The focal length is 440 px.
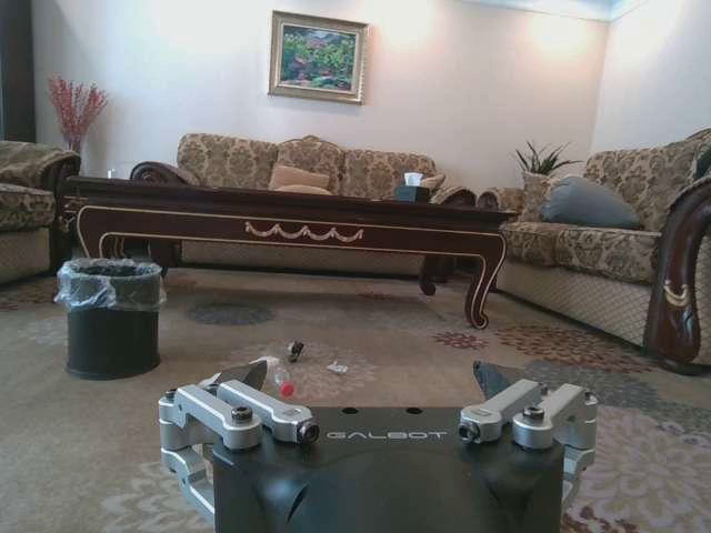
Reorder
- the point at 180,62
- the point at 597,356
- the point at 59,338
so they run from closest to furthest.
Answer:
the point at 59,338
the point at 597,356
the point at 180,62

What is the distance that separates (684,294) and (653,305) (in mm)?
115

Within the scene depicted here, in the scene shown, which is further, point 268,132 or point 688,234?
point 268,132

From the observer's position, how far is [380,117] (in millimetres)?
3758

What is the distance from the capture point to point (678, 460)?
894mm

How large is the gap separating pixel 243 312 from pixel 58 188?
122.7cm

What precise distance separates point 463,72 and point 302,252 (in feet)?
7.441

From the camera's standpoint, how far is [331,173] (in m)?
3.491

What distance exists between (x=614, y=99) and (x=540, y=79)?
0.659 metres

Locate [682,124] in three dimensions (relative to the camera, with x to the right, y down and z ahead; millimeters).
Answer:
(2391, -1043, 3096)

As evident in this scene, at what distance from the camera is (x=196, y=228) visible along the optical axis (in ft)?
5.398

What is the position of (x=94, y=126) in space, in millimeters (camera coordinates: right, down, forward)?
(-2063, -1164, 3488)

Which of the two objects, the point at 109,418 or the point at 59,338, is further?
the point at 59,338

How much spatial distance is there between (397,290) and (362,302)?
0.489 m

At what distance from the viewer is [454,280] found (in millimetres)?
3146

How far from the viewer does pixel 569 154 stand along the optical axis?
4.006 meters

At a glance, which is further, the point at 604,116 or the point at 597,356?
the point at 604,116

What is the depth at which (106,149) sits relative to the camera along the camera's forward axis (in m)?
3.522

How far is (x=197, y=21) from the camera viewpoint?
11.391 feet

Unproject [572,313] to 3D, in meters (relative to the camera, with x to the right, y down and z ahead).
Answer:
(1.025, 0.203, 1.992)

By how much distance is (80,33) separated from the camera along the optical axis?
338.1cm

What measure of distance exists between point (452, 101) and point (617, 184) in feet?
5.745

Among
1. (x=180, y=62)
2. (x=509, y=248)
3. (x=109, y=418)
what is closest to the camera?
(x=109, y=418)
